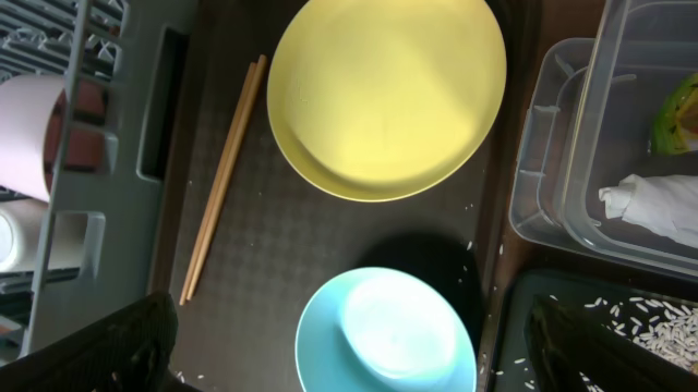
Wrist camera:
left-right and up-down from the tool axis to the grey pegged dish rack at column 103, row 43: Left: 20.6 cm; up: 6.5 cm.
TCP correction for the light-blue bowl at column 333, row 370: Left: 1.0 cm; down: 15.7 cm.
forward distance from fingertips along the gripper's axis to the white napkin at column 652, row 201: 11.1 cm.
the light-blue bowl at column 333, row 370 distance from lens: 26.2 cm.
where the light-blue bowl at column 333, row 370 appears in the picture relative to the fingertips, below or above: Below.
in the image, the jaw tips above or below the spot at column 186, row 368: Above.
